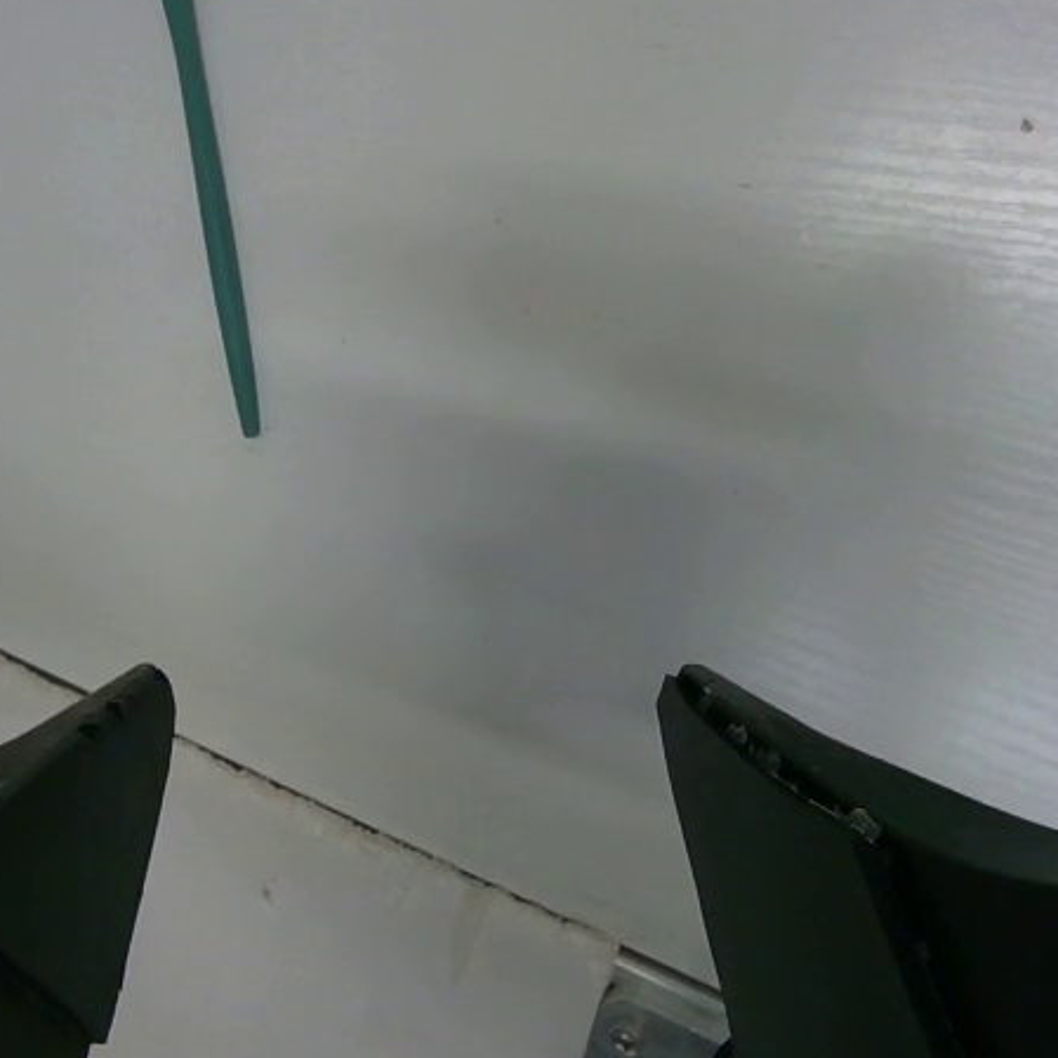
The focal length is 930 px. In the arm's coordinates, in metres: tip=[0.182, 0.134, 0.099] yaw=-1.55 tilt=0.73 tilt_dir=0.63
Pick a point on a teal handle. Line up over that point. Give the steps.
Teal handle: at (206, 168)
Spot straight below the gripper: (614, 527)
Gap right in the picture ≈ -0.125 m
Gap up in the picture ≈ 0.097 m
Picture right, in the arm's axes = (cos(yaw), sin(yaw)) = (cos(-1.55), sin(-1.55)) = (0.021, -1.000)
Picture up, in the arm's axes = (-sin(yaw), cos(yaw)) = (1.000, 0.021)
Move = gap right × picture right + gap up × picture up = -0.125 × (0.021, -1.000) + 0.097 × (1.000, 0.021) = (0.094, 0.127) m
Goal = tip + move = (0.182, 0.134) + (0.094, 0.127) = (0.276, 0.261) m
Distance to move = √(0.094² + 0.127²) = 0.158 m
Lined up before the move (within 0.02 m)? 0.158 ≥ 0.02, so no
